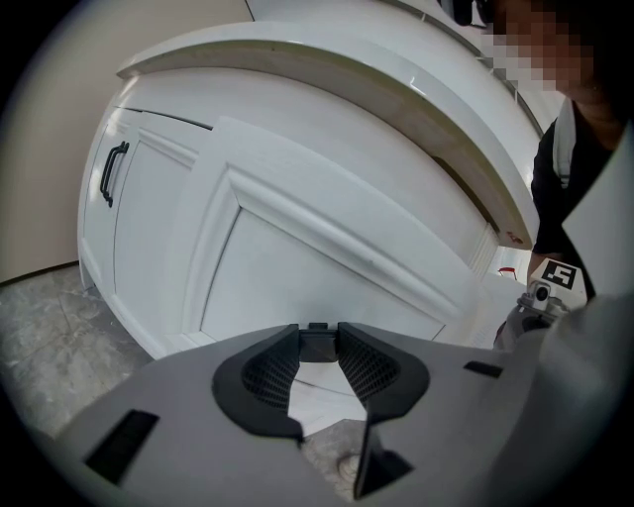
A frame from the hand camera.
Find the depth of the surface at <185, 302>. The surface at <185, 302> sits about 117 mm away.
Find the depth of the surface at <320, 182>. The surface at <320, 182> sits about 95 mm away.
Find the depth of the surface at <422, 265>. The surface at <422, 265> sits about 104 mm away.
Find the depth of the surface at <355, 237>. The surface at <355, 237> sits about 102 mm away.
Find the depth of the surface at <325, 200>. The surface at <325, 200> sits about 97 mm away.
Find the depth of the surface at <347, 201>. The surface at <347, 201> sits about 97 mm away.
